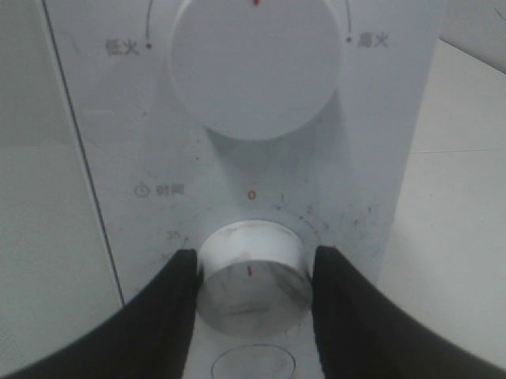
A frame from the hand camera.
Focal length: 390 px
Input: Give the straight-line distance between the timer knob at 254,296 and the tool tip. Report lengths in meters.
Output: 0.006 m
